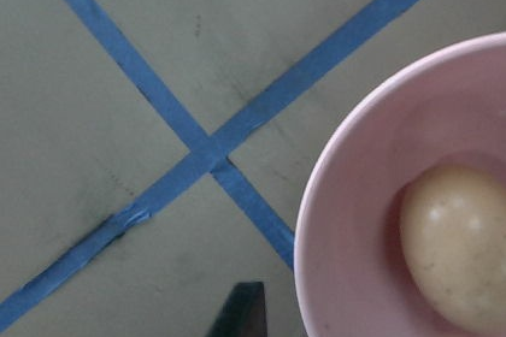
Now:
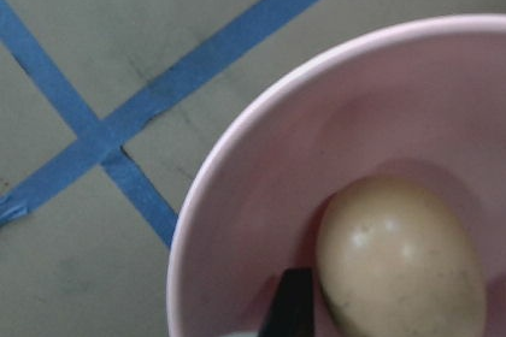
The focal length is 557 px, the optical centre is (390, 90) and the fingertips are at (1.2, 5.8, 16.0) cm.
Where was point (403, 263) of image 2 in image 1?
[474, 229]
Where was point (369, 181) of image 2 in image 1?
[438, 169]
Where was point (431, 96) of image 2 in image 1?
[482, 98]
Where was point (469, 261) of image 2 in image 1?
out of view
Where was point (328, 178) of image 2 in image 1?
[403, 170]
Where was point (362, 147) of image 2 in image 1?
[429, 143]
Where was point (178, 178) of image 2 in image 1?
[275, 180]
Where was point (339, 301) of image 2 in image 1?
[425, 262]
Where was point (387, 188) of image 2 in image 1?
[455, 172]
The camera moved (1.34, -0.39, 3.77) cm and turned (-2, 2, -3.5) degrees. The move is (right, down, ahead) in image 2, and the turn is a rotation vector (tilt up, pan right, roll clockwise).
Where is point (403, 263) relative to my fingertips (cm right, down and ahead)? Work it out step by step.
In image 1: (474, 229)
Lens distortion: small
Without the rotation = (474, 229) rotated by (2, -2, 3.5) degrees = (446, 212)
Shift in y = 212 − 263 = -51 px
Pixels from centre = 212 − 90 = 122 px
Depth = (focal length × move down − pixels from centre × move ahead) / shift = (557 × (-0.39) − 122 × 3.77) / (-51) = (-217.23 − 459.94) / (-51) = -677.17 / (-51) = 13.3 cm
Right of the camera = (x − centre x) × depth / focal length = (403 − 390) × 13.3 / 557 = 0.3 cm
Down from the camera = (y − centre y) × depth / focal length = (263 − 90) × 13.3 / 557 = 4.1 cm
From the fingertips = (right, down, depth) − fingertips = (0.3, 4.1, 13.3) − (1.2, 5.8, 16.0) = (-0.9, -1.7, -2.7) cm
Would the fingertips close on that exact spot? no
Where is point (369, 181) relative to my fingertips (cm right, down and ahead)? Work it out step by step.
In image 1: (438, 169)
Lens distortion: small
Without the rotation = (438, 169) rotated by (2, -2, 3.5) degrees = (414, 151)
Shift in x = 414 − 369 = 45 px
Pixels from centre = 414 − 390 = 24 px
Depth = (focal length × move right − pixels from centre × move ahead) / shift = (557 × 1.34 − 24 × 3.77) / 45 = (746.38 − 90.48) / 45 = 655.9 / 45 = 14.6 cm
Right of the camera = (x − centre x) × depth / focal length = (369 − 390) × 14.6 / 557 = -0.6 cm
Down from the camera = (y − centre y) × depth / focal length = (181 − 90) × 14.6 / 557 = 2.4 cm
From the fingertips = (right, down, depth) − fingertips = (-0.6, 2.4, 14.6) − (1.2, 5.8, 16.0) = (-1.8, -3.4, -1.4) cm
Would the fingertips close on that exact spot? no
